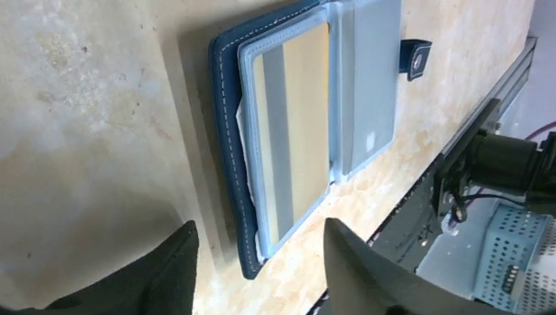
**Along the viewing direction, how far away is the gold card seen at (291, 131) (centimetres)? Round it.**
Roughly 17 cm from the viewpoint.

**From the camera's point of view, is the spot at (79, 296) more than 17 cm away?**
nope

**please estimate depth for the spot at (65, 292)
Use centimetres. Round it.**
Approximately 12 cm.

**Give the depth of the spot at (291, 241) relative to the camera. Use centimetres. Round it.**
22 cm or so.

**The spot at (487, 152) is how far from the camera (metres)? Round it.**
Maybe 0.44 m.

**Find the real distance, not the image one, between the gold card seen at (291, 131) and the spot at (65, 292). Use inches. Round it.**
Around 4 in.

